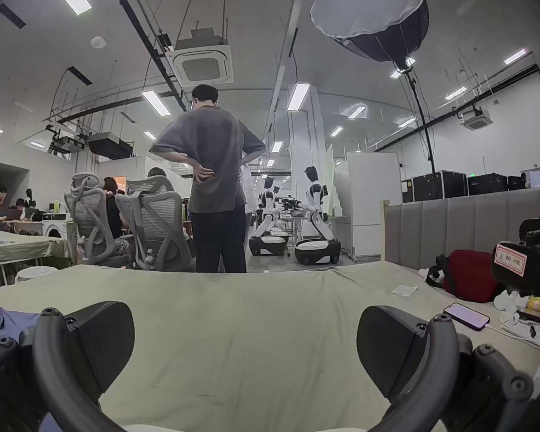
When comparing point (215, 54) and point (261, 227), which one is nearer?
point (215, 54)

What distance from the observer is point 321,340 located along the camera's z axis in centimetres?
43.9

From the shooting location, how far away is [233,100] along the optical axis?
5923 mm

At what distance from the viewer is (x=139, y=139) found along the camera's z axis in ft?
19.33

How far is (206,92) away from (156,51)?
2681 millimetres

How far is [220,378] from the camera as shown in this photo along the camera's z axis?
0.30 metres

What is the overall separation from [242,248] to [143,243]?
67.7 cm

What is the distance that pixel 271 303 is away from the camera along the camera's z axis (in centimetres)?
67.5

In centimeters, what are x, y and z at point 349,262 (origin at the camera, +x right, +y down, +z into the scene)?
(126.1, 72.9, 305.2)

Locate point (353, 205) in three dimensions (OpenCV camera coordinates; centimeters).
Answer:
(135.0, -15.4, 315.2)

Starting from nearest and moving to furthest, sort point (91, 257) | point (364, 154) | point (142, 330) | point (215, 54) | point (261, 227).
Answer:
point (142, 330)
point (91, 257)
point (215, 54)
point (364, 154)
point (261, 227)

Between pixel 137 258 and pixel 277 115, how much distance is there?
640.8 cm

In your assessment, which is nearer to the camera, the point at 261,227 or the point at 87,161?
the point at 261,227

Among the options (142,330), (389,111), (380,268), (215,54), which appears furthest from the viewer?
(389,111)

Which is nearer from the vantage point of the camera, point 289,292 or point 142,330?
point 142,330

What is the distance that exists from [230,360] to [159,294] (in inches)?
18.95

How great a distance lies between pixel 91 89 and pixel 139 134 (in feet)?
8.18

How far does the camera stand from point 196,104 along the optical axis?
114.2 cm

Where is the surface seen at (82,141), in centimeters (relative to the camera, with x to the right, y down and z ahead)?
(-647.8, -262.1, 473.3)

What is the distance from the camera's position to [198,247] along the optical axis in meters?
1.10

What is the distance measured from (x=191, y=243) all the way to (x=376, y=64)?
6674 millimetres

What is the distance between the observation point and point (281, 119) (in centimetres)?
644.0

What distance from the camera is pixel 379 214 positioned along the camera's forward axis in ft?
10.19
